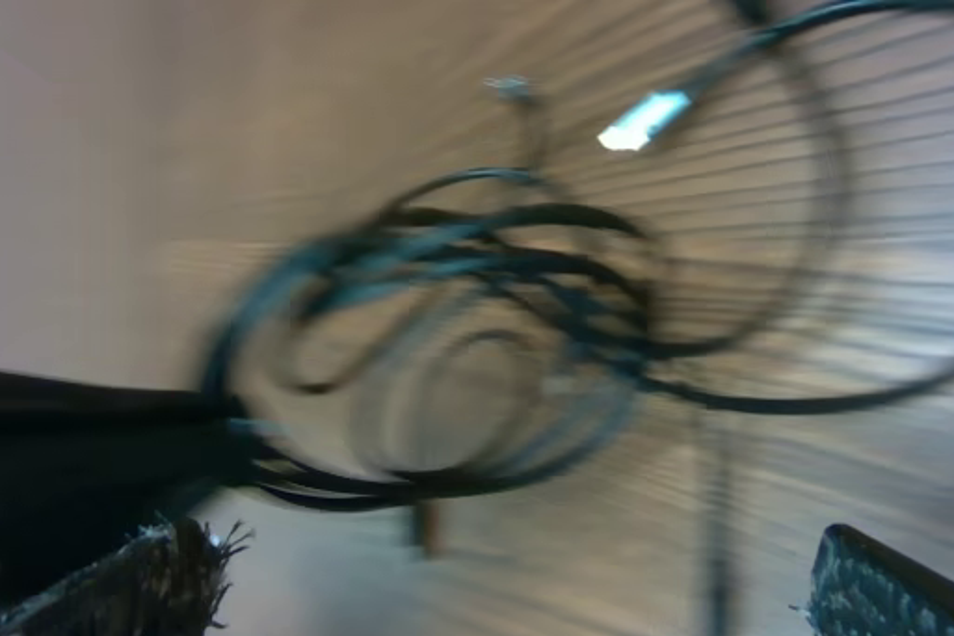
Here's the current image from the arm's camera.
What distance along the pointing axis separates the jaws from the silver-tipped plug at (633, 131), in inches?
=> 8.3
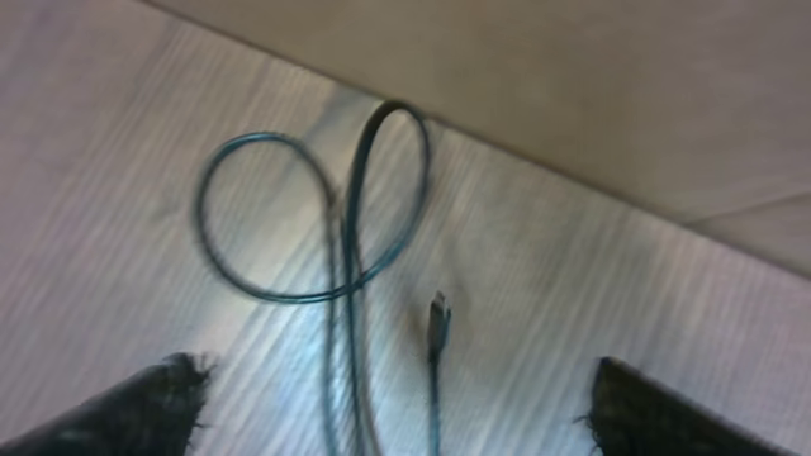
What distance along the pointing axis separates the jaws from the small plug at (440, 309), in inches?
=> 4.5
